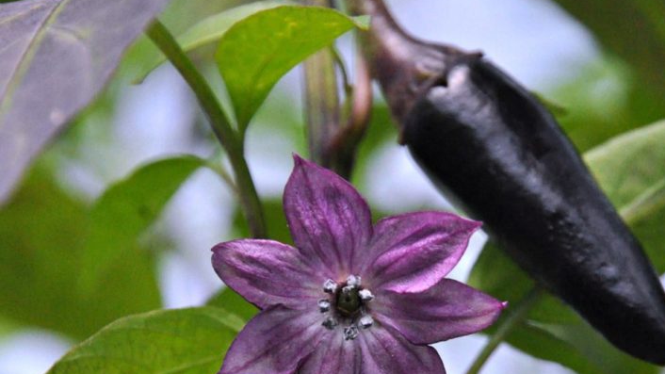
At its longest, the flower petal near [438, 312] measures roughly 0.012 m.
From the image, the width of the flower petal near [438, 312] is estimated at 0.005 m.
